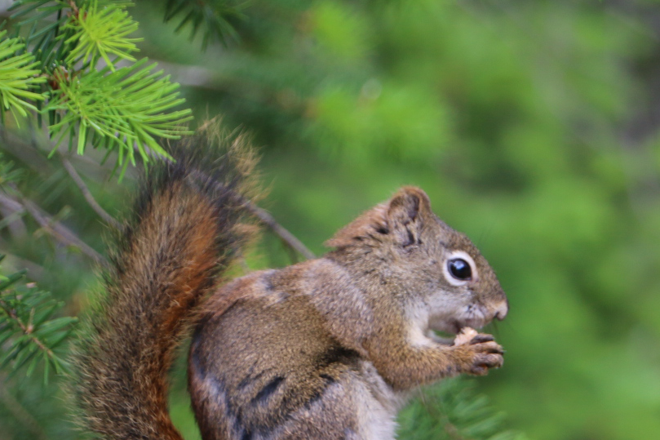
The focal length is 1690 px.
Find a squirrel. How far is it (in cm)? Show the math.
Position in the image: (276, 348)
Endpoints: (78, 366), (504, 313)
Size in the image = sqrt((504 - 78)^2 + (366 - 313)^2) = 429 px
Physical size: about 13.5 cm
Depth = focal length * physical size / size in the image = 1690 * 13.5 / 429 = 53.2 cm
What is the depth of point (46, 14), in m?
0.465
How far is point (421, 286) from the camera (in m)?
0.623
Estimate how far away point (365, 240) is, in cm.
61.1
